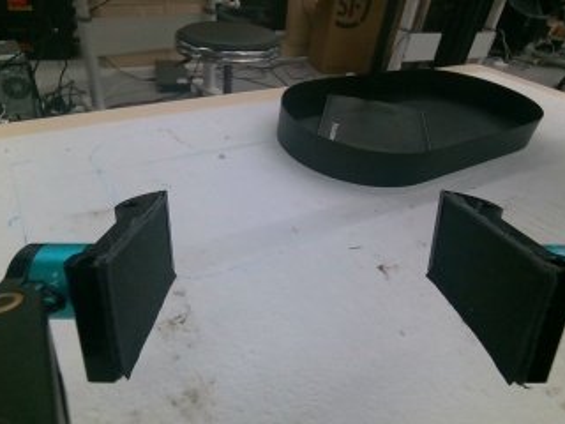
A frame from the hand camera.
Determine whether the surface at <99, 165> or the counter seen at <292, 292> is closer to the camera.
Should be the counter seen at <292, 292>.
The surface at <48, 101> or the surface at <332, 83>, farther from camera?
Probably the surface at <48, 101>.
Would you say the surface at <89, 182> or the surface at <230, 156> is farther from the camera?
The surface at <230, 156>.
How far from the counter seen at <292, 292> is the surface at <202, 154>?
They're about 155 mm apart.
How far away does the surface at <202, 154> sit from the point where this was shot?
310 mm from the camera.
